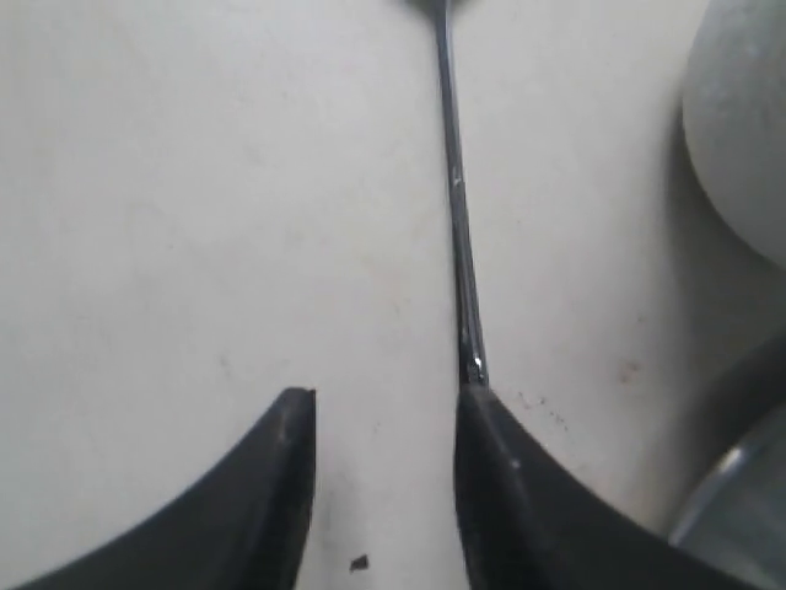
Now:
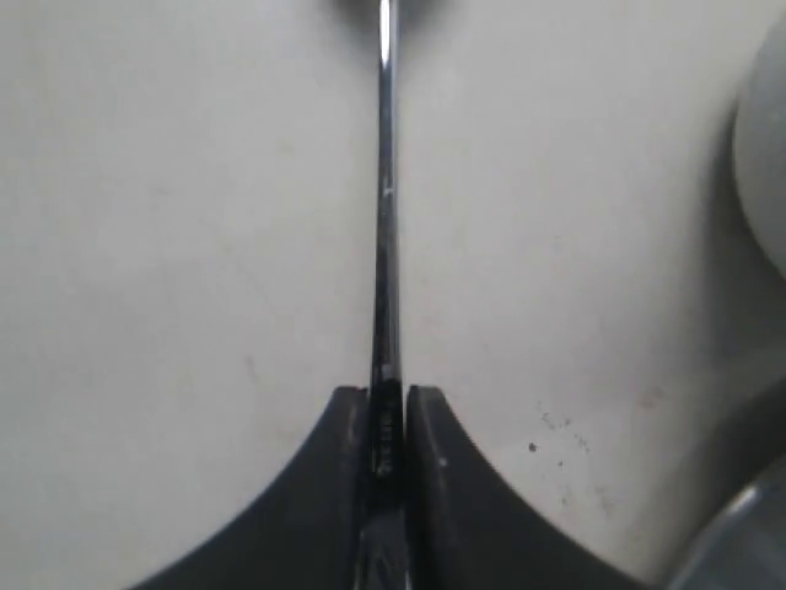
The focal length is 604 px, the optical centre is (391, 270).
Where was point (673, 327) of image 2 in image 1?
[644, 301]
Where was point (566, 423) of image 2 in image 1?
[545, 403]
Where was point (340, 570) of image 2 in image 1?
on the gripper
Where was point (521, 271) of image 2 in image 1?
[487, 258]
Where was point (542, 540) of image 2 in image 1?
on the gripper
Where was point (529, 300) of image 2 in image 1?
[498, 286]
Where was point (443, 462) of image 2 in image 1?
on the gripper
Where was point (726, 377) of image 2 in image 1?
[702, 346]
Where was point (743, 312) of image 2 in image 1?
[714, 281]
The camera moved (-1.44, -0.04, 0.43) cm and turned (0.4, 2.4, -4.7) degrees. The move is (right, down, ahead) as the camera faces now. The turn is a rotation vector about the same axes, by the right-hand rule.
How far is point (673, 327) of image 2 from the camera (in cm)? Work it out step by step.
In image 1: (644, 301)
Lens distortion: small
With the camera's turn undone = (644, 301) rotated by (-0.4, -2.4, 4.7) degrees = (611, 324)
Disparity in x = 611 - 673 = -62 px
Pixels from centre = 611 - 391 = 220 px
Depth = (focal length * move right - pixels from centre * move ahead) / disparity = (604 * (-1.44) - 220 * 0.43) / (-62) = (-869.76 - 94.6) / (-62) = -964.36 / (-62) = 15.6 cm
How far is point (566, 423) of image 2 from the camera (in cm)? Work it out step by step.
In image 1: (545, 403)
Lens distortion: small
With the camera's turn undone = (545, 403) rotated by (-0.4, -2.4, 4.7) degrees = (507, 417)
Disparity in x = 507 - 566 = -59 px
Pixels from centre = 507 - 391 = 116 px
Depth = (focal length * move right - pixels from centre * move ahead) / disparity = (604 * (-1.44) - 116 * 0.43) / (-59) = (-869.76 - 49.88) / (-59) = -919.64 / (-59) = 15.6 cm
